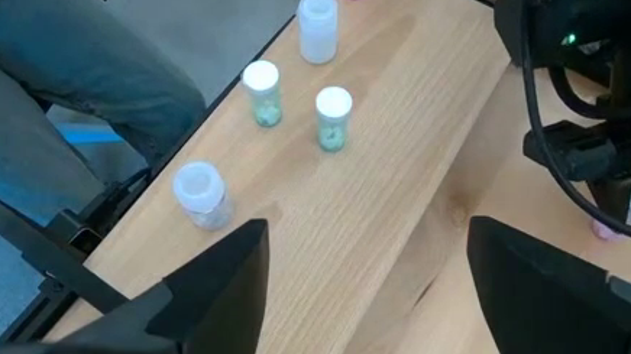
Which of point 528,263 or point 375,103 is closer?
point 528,263

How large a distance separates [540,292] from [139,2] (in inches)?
69.39

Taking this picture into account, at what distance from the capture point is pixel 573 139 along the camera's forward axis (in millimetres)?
300

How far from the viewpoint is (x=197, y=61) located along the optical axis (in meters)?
1.492

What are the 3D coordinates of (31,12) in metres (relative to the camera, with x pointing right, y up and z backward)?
(-0.438, 0.255, -0.722)

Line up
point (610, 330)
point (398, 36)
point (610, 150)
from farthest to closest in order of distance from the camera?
point (398, 36)
point (610, 150)
point (610, 330)

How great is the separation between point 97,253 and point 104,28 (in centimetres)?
57.9

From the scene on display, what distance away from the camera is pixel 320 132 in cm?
36.8

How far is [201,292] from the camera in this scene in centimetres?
7.0

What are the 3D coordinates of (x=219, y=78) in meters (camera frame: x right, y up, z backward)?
(-0.301, 0.311, -1.466)

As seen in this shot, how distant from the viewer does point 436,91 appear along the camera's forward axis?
413 millimetres

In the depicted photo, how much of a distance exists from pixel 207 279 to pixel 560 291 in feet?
0.182

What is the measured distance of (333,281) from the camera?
0.349 m

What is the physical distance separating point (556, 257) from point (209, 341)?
0.060m

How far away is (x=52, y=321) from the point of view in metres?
0.387

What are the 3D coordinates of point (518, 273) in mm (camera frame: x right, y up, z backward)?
(37, -18, -84)

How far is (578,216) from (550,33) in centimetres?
21.4

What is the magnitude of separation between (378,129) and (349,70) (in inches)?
2.61

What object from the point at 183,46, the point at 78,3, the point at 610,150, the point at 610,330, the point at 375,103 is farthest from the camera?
the point at 183,46

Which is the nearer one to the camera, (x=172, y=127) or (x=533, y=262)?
(x=533, y=262)

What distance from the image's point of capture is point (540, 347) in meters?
0.078

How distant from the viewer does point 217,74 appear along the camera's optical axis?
1.471 m

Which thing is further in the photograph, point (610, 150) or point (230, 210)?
point (230, 210)
